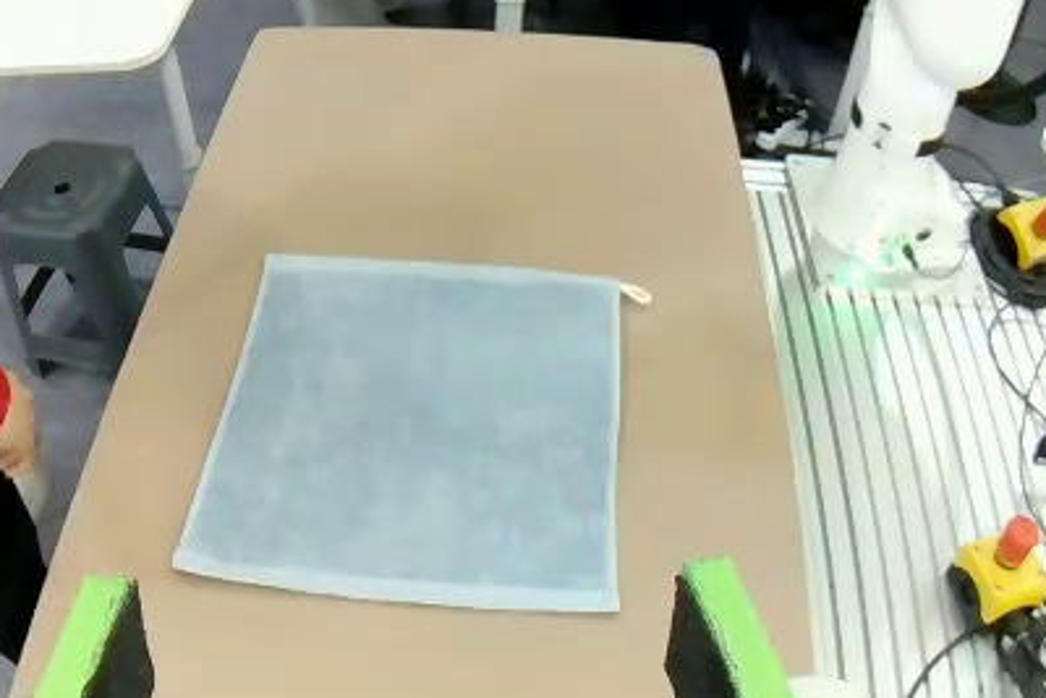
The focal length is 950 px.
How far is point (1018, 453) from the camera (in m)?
0.902
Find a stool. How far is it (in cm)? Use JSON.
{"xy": [84, 199], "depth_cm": 166.9}
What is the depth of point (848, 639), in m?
0.788
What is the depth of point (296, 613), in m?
0.684
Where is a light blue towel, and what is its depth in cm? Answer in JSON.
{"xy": [424, 435], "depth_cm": 78.2}
